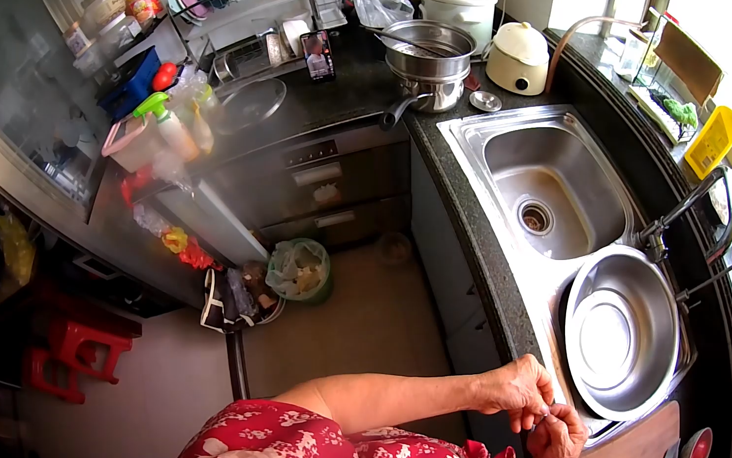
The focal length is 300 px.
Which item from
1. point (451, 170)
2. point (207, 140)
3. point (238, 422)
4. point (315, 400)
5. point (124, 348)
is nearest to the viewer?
point (238, 422)

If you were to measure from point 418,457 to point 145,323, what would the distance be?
1.796m

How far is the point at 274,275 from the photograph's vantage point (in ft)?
3.774

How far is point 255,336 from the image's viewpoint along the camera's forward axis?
1284 mm

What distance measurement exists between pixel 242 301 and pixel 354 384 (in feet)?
3.385

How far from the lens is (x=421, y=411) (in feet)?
0.927

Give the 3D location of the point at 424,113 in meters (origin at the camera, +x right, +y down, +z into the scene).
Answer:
(0.146, -0.286, 0.703)

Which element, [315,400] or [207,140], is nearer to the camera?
[315,400]

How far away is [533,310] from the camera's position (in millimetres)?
460

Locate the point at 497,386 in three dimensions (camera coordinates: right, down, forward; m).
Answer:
(0.141, 0.164, 0.267)

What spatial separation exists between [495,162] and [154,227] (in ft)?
3.668

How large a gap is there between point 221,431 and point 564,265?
60.6 cm

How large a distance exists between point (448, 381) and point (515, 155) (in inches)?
28.31

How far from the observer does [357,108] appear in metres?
0.746

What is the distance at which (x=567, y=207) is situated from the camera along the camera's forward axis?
0.724 meters

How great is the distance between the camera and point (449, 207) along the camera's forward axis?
575 millimetres

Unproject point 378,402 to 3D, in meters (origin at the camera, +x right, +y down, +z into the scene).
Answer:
(0.014, 0.182, 0.282)

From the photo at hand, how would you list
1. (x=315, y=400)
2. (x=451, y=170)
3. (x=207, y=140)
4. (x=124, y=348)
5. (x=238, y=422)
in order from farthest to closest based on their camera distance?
1. (x=124, y=348)
2. (x=207, y=140)
3. (x=451, y=170)
4. (x=315, y=400)
5. (x=238, y=422)

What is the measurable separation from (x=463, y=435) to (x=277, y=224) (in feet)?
3.712

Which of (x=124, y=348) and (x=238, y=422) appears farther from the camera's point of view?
(x=124, y=348)

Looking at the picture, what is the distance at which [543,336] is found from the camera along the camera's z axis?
1.416 feet

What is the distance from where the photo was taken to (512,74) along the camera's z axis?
2.251 feet
